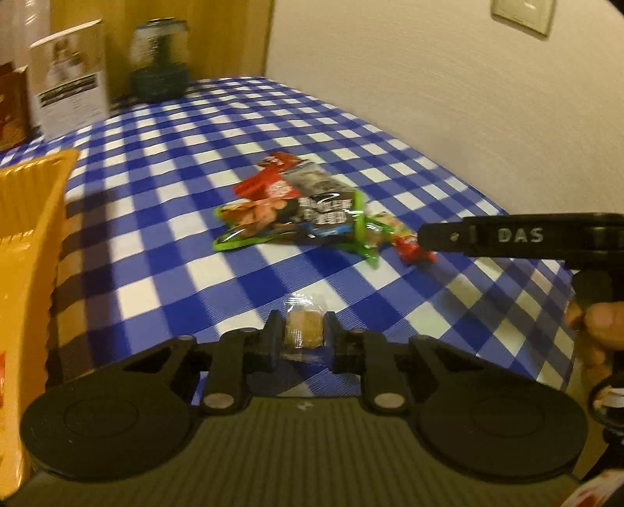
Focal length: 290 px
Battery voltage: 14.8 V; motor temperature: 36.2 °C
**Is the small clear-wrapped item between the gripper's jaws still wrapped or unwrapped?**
Still wrapped

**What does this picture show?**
A black two-jaw gripper holds a small wrapped snack above a table with a checked cloth, with more colourful packets lying behind it and a hand at the right holding a black device.

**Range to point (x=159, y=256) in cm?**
20.0 centimetres

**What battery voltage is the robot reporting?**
14.8 V

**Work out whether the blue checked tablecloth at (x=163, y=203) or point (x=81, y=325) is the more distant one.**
the blue checked tablecloth at (x=163, y=203)

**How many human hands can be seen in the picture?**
One

